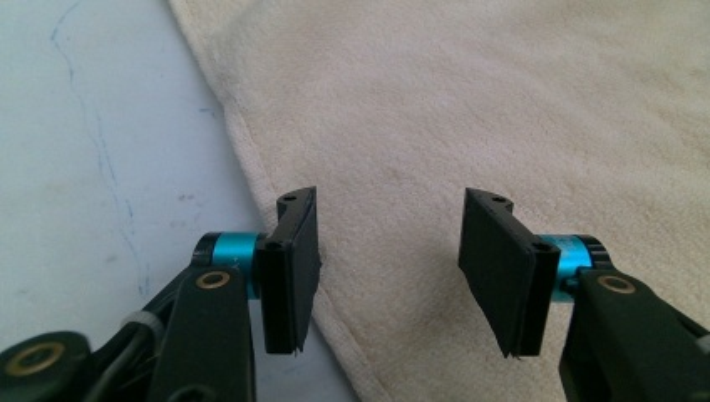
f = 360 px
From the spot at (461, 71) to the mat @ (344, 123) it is 2 inches.
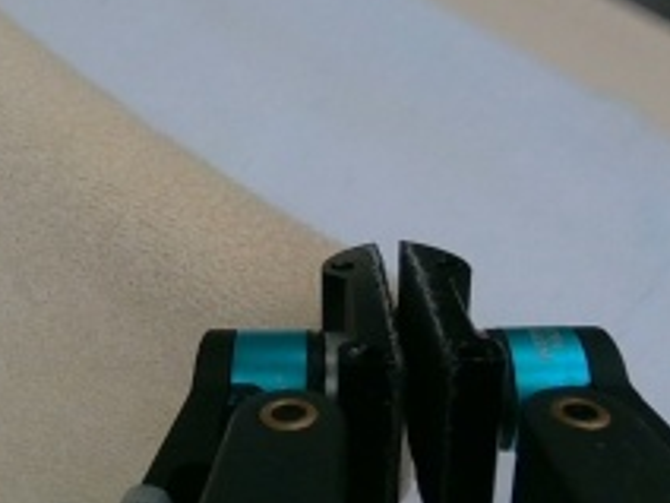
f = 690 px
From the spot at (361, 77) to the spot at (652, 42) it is 5 inches.
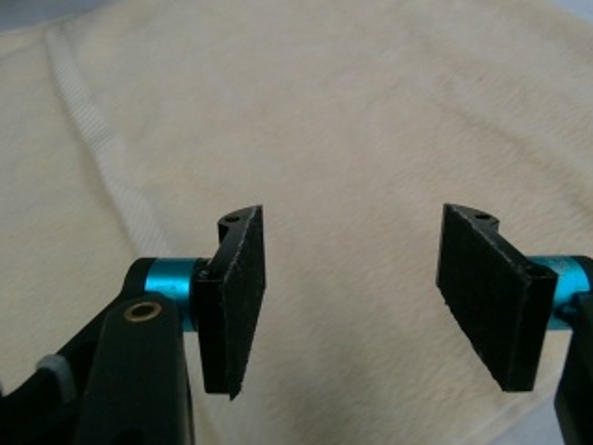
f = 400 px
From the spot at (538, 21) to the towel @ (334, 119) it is 7 inches.
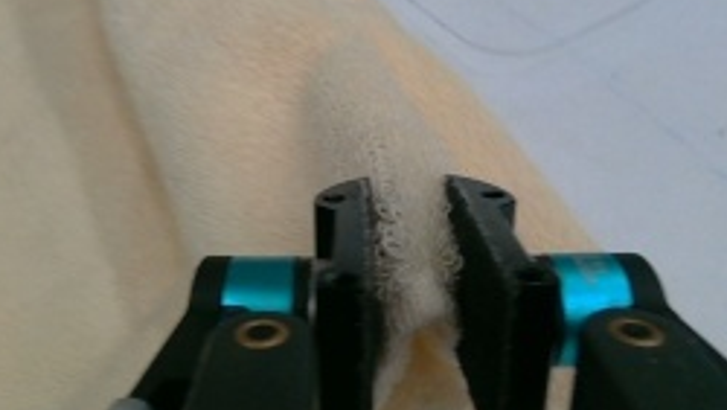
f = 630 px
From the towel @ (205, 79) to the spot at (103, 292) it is 3 inches.
